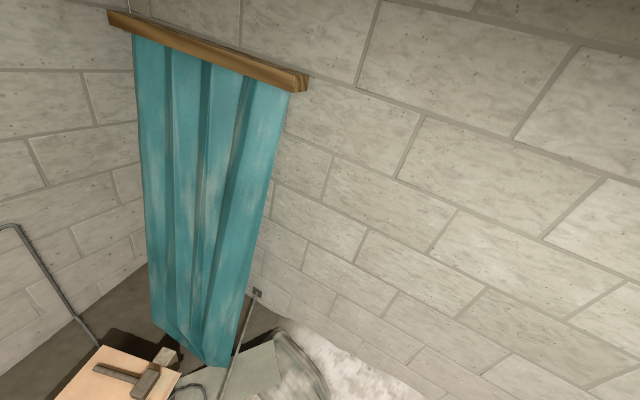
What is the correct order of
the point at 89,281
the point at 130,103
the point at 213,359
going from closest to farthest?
the point at 130,103
the point at 213,359
the point at 89,281

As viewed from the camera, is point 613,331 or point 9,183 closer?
point 613,331

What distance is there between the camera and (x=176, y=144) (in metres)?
0.964

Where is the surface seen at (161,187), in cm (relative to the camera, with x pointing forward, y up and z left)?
(108.1, 5.7, 72.9)

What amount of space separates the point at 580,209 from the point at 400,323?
0.776 m

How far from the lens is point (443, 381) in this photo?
111.6cm

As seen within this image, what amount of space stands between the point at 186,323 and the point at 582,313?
1.638 m

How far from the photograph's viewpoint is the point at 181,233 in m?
1.091

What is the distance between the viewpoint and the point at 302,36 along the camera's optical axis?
73.0 centimetres

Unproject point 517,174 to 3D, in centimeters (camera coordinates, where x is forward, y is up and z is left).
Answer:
(64.3, 7.0, -54.0)

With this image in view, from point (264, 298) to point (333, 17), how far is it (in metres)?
1.470

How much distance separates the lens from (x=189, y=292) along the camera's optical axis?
1.206 metres

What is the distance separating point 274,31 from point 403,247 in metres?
0.874

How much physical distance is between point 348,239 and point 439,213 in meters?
0.371

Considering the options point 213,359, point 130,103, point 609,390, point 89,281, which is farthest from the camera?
point 89,281

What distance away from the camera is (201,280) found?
1134 millimetres

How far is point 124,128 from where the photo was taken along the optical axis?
114.8 centimetres

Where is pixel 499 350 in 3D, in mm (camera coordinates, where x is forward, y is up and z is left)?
(909, -582, -695)

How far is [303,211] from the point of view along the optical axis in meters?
1.039

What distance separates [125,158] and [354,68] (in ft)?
4.037

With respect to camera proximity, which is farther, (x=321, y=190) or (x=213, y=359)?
(x=213, y=359)

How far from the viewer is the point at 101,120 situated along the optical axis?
3.452 feet

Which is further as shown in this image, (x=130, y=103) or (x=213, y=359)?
(x=213, y=359)
